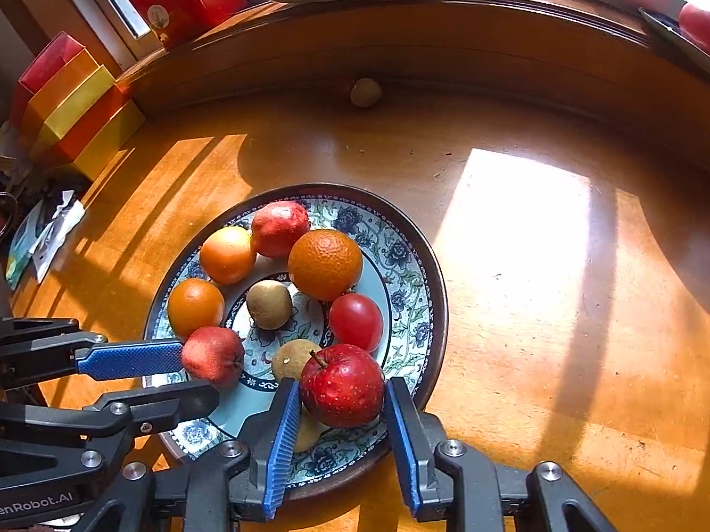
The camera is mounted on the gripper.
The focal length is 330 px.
<question>If the arm must approach the pink-red apple located at 214,355 from the side without crossing over the dark red apple located at 340,387 in the image, should it come from the left or right?</question>
<answer>Left</answer>
<question>Suppose a detector swapped the horizontal pixel positions of the dark red apple located at 340,387 and the pink-red apple located at 214,355, with x growing rightward. Would the x-value it gives the dark red apple located at 340,387 be too small or too large?</question>
<answer>Too small</answer>
